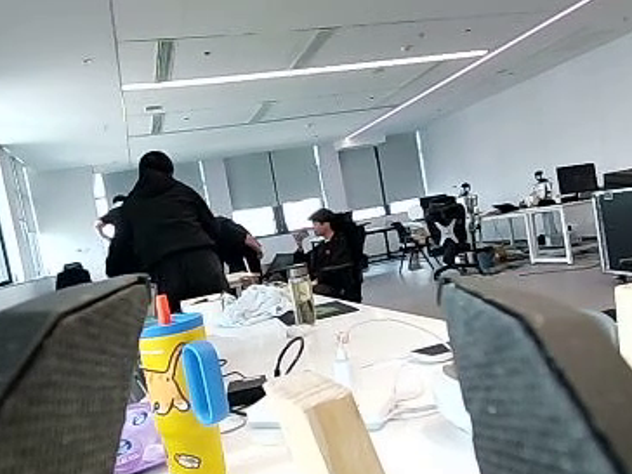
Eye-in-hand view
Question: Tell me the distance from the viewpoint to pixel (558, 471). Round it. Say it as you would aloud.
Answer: Six centimetres

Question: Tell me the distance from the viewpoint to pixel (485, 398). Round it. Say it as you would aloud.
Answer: Eight centimetres

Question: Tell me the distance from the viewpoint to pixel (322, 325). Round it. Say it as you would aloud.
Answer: One hundred fifty centimetres

